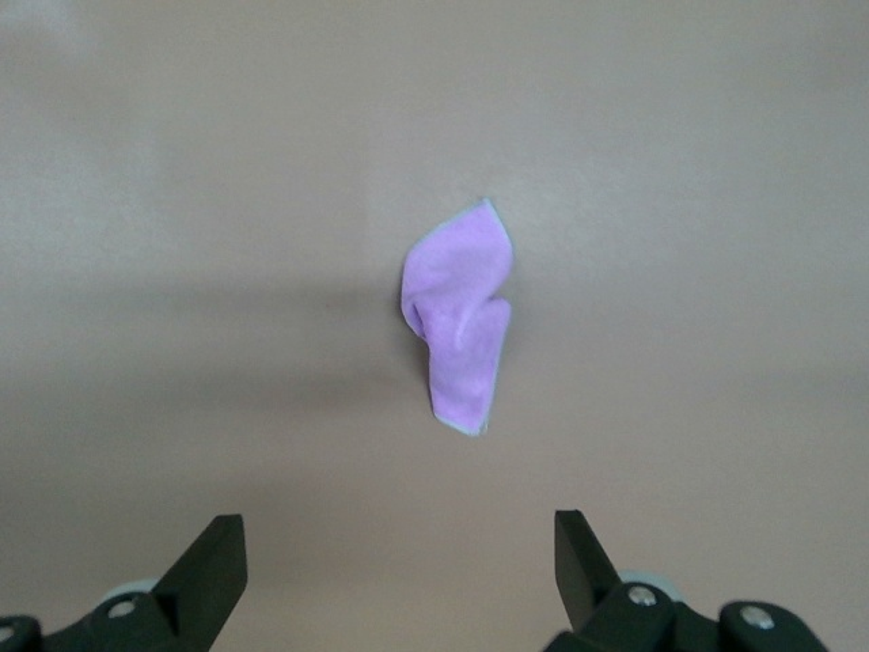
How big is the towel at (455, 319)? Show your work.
True size ≈ 21.3 cm
Edge pixels: (452, 426), (458, 214)
Apparent size = √((458 − 452)² + (426 − 214)²) = 212 px
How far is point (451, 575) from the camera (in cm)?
56.7
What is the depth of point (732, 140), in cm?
50.4
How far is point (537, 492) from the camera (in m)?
0.555
